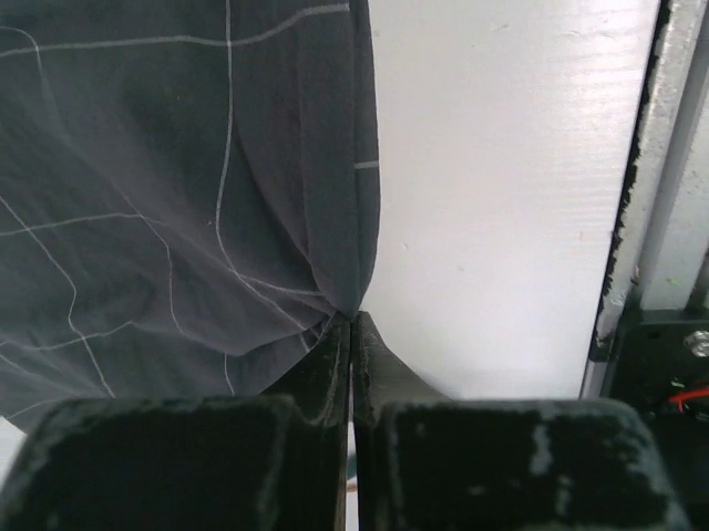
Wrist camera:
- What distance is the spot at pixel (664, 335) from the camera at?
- Maybe 23.5 cm.
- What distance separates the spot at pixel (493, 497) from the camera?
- Close to 3.0 cm.
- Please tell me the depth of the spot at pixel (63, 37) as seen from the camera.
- Roughly 18.1 cm from the viewpoint.
